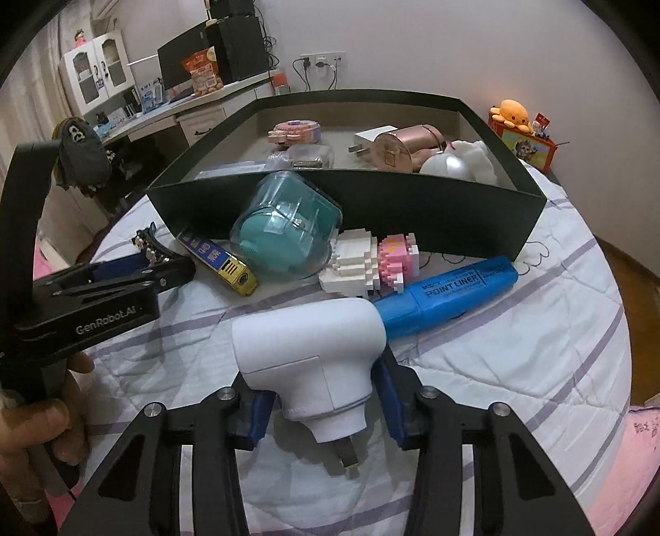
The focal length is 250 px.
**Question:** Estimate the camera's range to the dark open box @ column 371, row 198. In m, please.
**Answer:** 0.132 metres

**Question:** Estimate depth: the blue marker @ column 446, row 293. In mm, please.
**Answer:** 120 millimetres

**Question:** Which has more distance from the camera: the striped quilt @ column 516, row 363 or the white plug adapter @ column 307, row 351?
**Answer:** the striped quilt

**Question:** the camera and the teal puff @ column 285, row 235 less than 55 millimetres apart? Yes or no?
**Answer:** no

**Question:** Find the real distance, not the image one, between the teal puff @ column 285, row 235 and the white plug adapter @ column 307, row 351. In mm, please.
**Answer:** 59 millimetres

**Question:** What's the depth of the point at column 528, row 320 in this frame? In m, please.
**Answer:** 0.115 metres

